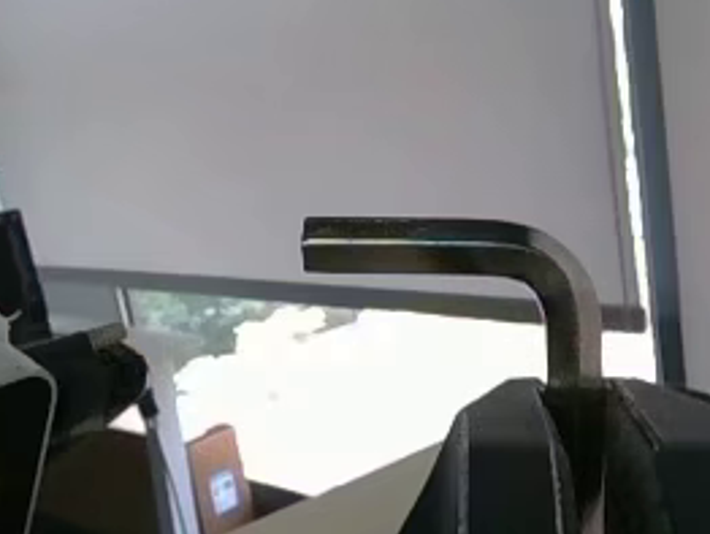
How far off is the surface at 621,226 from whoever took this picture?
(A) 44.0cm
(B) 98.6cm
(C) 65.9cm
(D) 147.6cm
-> (B)
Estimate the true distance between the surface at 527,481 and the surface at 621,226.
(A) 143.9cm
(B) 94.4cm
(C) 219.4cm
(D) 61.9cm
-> (B)
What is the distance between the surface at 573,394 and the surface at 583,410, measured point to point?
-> 0.2cm.
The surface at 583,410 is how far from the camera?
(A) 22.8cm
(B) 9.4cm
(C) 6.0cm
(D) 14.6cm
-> (B)
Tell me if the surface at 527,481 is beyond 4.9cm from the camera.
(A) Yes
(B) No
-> (A)
